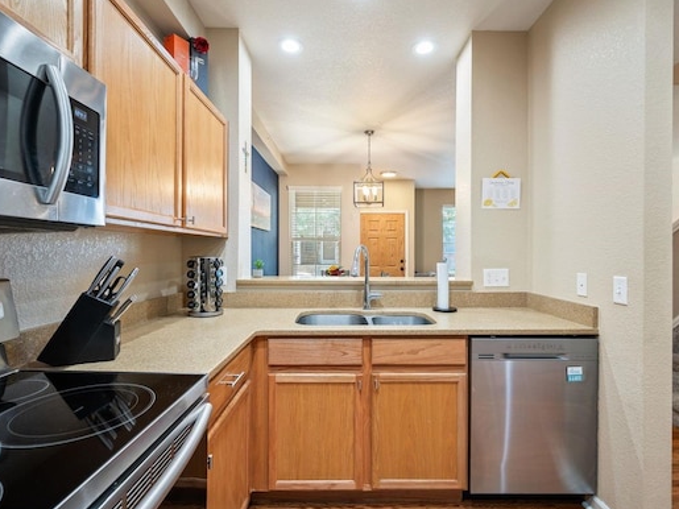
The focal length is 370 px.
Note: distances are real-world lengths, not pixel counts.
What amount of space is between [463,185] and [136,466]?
2317 millimetres

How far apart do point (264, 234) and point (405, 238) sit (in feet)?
9.76

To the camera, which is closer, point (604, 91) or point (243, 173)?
point (604, 91)

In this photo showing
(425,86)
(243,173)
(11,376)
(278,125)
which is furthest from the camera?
(278,125)

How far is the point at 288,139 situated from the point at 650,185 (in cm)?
406

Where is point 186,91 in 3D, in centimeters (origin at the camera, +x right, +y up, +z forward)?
(-70, 75, 170)

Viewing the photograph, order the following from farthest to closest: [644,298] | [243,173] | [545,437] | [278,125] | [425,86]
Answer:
[278,125], [425,86], [243,173], [545,437], [644,298]

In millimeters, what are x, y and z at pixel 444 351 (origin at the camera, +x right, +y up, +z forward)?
(493, -453, 1724)

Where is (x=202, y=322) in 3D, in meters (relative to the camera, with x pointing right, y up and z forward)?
(-0.70, -0.35, 1.89)

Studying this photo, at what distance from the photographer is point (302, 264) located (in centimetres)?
654

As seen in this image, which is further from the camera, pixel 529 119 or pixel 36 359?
pixel 529 119

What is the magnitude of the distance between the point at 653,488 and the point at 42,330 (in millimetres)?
2306

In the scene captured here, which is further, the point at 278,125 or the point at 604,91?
the point at 278,125

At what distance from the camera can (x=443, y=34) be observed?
2367 mm

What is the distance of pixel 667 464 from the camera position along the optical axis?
4.69 ft

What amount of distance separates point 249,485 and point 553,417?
143 cm

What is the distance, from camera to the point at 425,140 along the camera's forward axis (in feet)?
15.5

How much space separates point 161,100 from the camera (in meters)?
1.50

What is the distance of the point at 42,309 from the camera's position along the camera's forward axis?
1255 mm

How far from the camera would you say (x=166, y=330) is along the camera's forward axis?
1.69 metres

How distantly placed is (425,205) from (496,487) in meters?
6.78

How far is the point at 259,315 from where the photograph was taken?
2083 millimetres

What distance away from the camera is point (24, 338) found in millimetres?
1164
